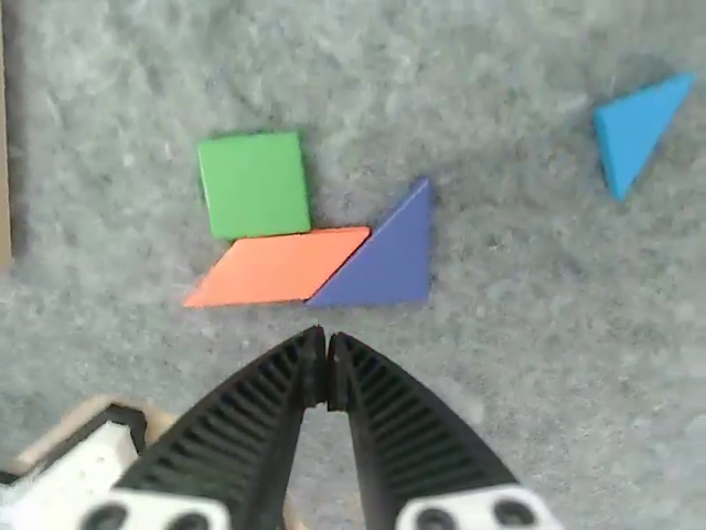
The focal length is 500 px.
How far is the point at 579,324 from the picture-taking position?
8.46 inches

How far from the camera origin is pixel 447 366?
0.713ft

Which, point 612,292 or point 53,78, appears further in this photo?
point 612,292

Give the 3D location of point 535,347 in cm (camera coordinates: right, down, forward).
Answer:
(8.1, 3.8, 21.7)

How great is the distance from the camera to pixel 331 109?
17.9 cm

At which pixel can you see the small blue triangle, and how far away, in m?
(637, 128), 0.178 m

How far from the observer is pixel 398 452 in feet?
0.290

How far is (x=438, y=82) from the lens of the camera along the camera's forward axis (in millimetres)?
179

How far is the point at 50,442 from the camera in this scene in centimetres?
21.6

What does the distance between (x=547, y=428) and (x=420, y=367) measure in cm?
7.0

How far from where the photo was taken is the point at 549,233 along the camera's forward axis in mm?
200

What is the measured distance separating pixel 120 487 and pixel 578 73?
18.7 cm

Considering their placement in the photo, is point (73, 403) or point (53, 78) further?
point (73, 403)

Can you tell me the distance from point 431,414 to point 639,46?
6.30 inches

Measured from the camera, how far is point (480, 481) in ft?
0.266

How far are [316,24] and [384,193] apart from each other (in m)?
0.063

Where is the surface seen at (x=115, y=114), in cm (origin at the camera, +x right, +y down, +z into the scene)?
(-8.1, -5.1, 17.5)
